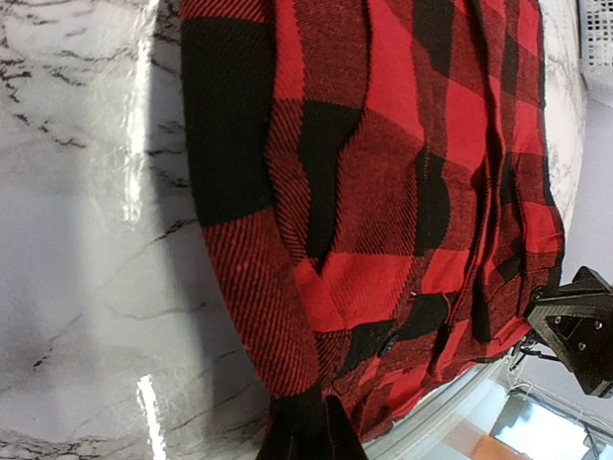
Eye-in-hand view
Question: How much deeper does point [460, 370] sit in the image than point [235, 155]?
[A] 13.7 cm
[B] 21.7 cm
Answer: [A] 13.7 cm

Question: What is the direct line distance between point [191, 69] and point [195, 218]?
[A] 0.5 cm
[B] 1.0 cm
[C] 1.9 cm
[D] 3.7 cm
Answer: [D] 3.7 cm

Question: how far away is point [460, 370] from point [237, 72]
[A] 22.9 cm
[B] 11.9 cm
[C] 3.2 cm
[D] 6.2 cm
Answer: [A] 22.9 cm

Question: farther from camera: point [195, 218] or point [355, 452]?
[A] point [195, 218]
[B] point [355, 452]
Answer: [A] point [195, 218]

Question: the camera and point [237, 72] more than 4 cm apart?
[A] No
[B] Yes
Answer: [B] Yes

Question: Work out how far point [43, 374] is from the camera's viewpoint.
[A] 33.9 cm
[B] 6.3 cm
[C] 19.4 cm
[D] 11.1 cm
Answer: [B] 6.3 cm

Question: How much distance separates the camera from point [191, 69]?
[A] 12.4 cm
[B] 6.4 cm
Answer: [B] 6.4 cm

